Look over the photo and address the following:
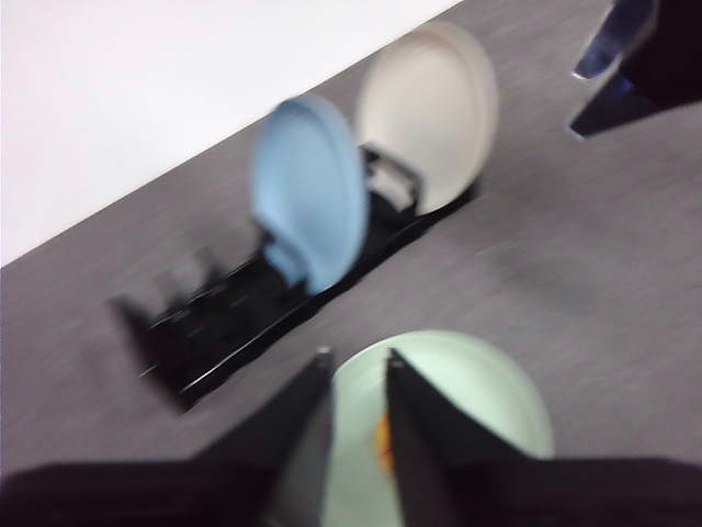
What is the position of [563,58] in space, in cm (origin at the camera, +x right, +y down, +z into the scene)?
(30.5, -30.9, 75.2)

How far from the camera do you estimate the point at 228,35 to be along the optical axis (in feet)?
2.403

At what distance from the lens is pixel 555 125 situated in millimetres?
659

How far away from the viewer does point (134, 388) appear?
539 mm

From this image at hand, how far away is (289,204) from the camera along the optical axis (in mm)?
578

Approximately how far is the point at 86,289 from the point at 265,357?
0.302m

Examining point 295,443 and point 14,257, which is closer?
point 295,443

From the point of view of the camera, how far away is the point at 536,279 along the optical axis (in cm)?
51.2

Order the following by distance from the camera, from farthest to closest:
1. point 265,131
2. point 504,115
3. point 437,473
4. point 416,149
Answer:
point 504,115 > point 416,149 > point 265,131 > point 437,473

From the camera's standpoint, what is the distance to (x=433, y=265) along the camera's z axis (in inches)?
21.87

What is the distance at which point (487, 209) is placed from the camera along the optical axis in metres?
0.591

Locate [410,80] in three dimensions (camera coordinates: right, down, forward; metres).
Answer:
(0.059, -0.213, 0.580)

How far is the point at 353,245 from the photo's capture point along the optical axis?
0.477 metres

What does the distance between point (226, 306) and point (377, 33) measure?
568mm

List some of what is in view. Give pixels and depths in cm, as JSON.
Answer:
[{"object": "plate", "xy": [472, 384], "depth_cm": 44.4}]

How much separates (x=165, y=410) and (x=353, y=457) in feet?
0.688

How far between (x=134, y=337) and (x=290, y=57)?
52.3cm

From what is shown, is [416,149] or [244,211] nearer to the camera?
[416,149]
